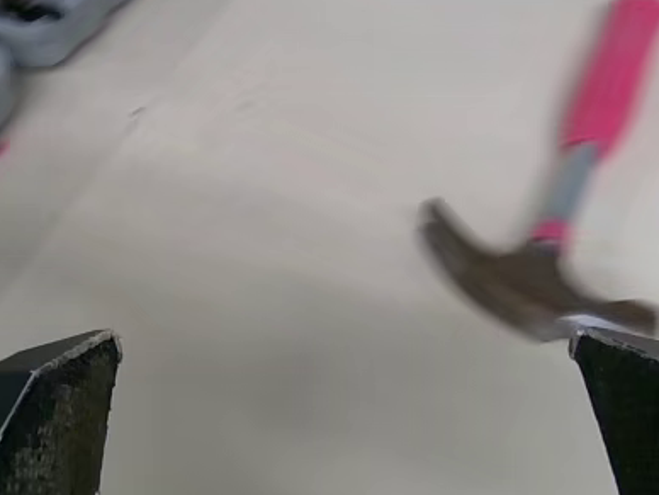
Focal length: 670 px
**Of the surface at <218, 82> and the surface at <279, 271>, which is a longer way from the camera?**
surface at <218, 82>

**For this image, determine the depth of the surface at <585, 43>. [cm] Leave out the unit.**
27.7

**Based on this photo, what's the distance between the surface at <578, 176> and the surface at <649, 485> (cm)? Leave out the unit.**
15.9

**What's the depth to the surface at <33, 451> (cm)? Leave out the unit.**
6.5

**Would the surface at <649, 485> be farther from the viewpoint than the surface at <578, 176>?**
nope

